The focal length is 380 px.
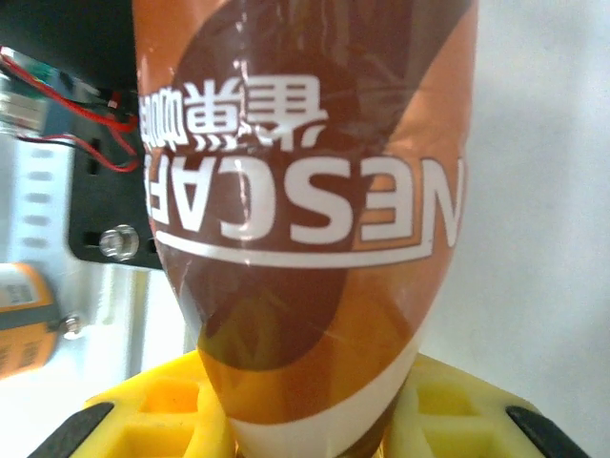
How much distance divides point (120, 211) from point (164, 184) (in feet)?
0.359

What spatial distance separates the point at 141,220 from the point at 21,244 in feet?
0.277

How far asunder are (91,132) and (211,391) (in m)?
0.137

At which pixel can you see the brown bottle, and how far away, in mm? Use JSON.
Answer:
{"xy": [305, 190], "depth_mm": 51}

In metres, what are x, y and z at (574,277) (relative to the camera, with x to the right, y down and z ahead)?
(0.076, 0.013, 0.103)

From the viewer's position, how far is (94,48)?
119 mm

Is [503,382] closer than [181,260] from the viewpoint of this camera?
No

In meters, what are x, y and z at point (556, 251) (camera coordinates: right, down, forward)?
(0.072, 0.006, 0.105)

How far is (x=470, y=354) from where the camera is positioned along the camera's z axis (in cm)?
11.2

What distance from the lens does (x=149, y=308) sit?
15.8cm

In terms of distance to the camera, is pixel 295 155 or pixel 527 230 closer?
pixel 295 155

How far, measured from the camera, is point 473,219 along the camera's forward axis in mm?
113

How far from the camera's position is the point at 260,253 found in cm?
5.3

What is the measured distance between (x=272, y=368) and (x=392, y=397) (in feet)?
0.071

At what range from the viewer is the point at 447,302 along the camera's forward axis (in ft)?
0.377

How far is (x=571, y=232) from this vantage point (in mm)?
104

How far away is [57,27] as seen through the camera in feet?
0.353

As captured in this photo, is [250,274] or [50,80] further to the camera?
[50,80]
